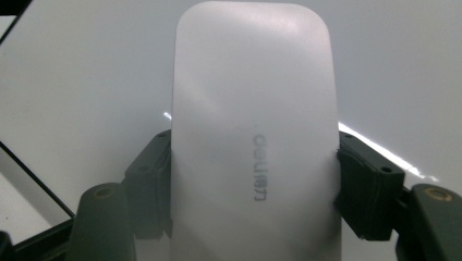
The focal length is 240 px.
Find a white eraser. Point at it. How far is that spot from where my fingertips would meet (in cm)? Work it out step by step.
Where the fingertips would meet: pixel (249, 144), depth ≈ 11.2 cm
White eraser: pixel (255, 172), depth ≈ 7.5 cm
Forward = object depth − fingertip depth = 7.5 − 11.2 = -3.7 cm
Right of the fingertips ≈ -0.1 cm
Down from the fingertips ≈ 0.7 cm
Straight-line distance = √(forward² + right² + down²) = √((-3.7)² + (-0.1)² + 0.7²) = 3.8 cm
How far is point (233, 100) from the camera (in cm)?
8.0
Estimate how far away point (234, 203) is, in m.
0.07
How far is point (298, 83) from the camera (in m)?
0.08
